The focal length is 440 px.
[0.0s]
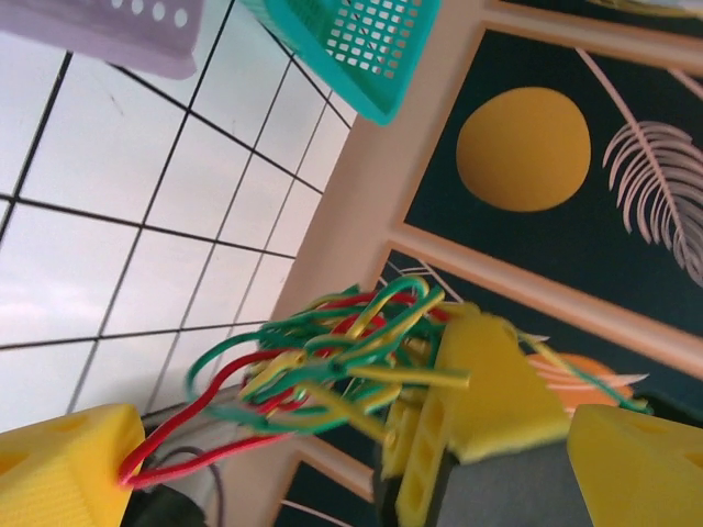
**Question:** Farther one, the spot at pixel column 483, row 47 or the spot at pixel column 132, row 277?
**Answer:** Out of the spot at pixel column 483, row 47 and the spot at pixel column 132, row 277, the one further from the camera is the spot at pixel column 483, row 47.

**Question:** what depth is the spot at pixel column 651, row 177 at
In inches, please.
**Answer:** The spot at pixel column 651, row 177 has a depth from the camera of 21.7 in.

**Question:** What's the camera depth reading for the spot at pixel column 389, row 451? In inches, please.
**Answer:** The estimated depth of the spot at pixel column 389, row 451 from the camera is 5.8 in.

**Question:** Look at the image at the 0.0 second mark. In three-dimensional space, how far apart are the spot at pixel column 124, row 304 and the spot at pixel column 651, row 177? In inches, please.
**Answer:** distance from the spot at pixel column 124, row 304 to the spot at pixel column 651, row 177 is roughly 24.6 in

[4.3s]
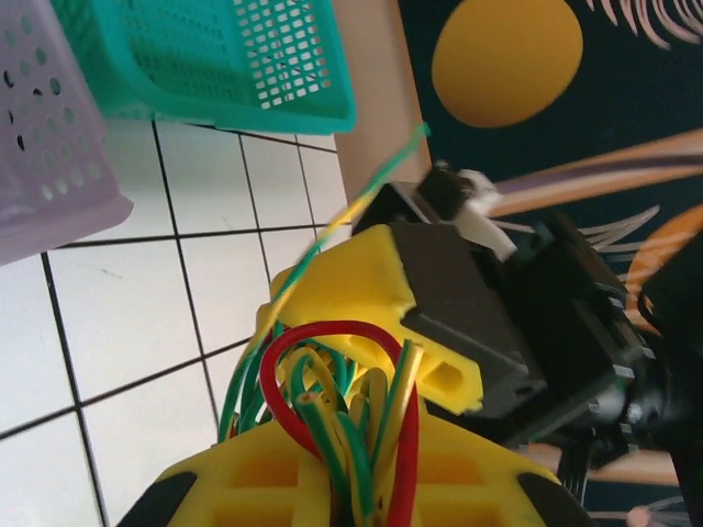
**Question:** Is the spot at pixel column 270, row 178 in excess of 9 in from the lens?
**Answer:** yes

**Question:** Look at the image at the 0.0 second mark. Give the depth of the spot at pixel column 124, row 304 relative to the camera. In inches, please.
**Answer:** The z-distance from the camera to the spot at pixel column 124, row 304 is 14.5 in.

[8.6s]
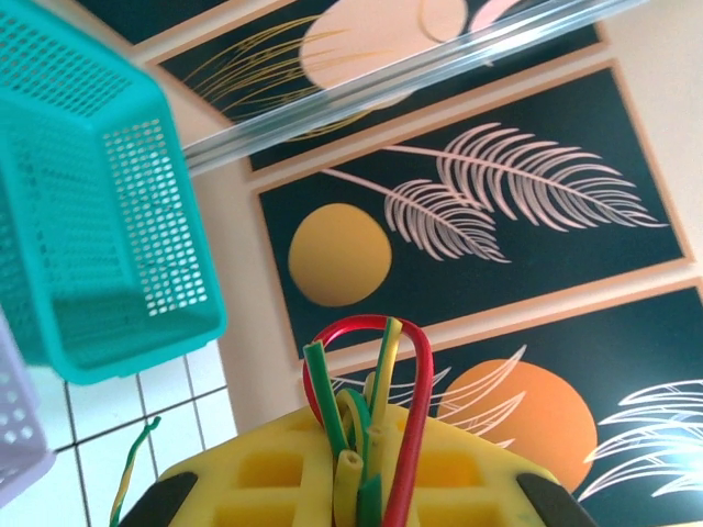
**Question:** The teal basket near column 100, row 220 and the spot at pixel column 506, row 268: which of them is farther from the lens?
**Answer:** From the camera's viewpoint, the farther of the teal basket near column 100, row 220 and the spot at pixel column 506, row 268 is the spot at pixel column 506, row 268.

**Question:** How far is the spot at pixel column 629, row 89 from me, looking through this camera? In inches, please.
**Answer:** The distance between the lens and the spot at pixel column 629, row 89 is 25.5 in.

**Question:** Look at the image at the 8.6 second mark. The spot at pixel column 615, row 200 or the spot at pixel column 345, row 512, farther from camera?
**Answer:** Between the spot at pixel column 615, row 200 and the spot at pixel column 345, row 512, the object deeper in the scene is the spot at pixel column 615, row 200.

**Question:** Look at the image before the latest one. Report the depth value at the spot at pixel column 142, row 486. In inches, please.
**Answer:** The distance between the lens and the spot at pixel column 142, row 486 is 11.4 in.

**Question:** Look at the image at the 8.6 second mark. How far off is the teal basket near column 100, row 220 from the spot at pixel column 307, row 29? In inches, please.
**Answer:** A straight line from the spot at pixel column 307, row 29 to the teal basket near column 100, row 220 would be 14.5 in long.

